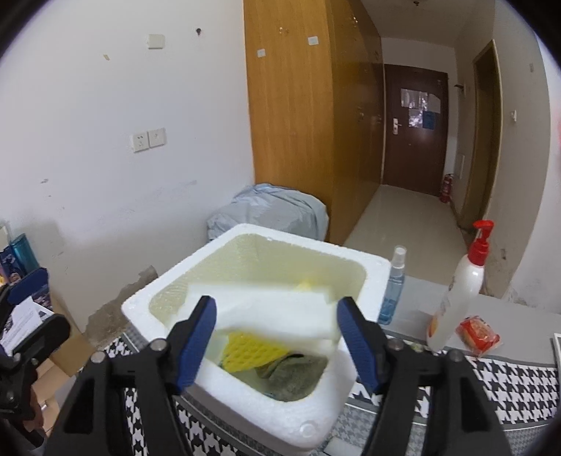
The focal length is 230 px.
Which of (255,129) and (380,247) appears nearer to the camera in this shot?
(255,129)

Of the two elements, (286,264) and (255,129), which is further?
(255,129)

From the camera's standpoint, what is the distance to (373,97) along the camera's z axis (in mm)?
2100

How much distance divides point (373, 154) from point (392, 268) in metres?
2.549

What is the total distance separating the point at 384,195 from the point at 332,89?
88.57 inches

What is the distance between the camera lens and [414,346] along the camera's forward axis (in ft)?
0.834

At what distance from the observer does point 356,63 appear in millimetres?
1380

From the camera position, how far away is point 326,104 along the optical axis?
111.3 cm

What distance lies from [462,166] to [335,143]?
2312mm

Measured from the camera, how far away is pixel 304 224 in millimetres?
1236

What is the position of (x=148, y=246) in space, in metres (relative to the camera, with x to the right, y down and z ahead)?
(-0.662, 0.086, 0.990)

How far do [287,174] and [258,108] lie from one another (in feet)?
1.613

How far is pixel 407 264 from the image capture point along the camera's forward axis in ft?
5.205

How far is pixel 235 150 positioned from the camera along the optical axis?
1.372 m

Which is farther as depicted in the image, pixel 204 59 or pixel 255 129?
pixel 255 129

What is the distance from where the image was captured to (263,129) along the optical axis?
4.582ft

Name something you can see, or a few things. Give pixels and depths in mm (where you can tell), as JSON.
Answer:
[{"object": "white foam box", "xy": [305, 424], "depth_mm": 75}, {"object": "yellow mesh sponge", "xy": [252, 353]}, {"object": "grey-green cloth", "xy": [294, 375]}, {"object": "white cloth", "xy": [272, 314], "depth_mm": 189}, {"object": "red packet", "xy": [478, 333]}, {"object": "blue spray bottle", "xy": [393, 285], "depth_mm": 277}]

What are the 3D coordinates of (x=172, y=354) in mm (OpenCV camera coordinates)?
(-40, 46, 66)
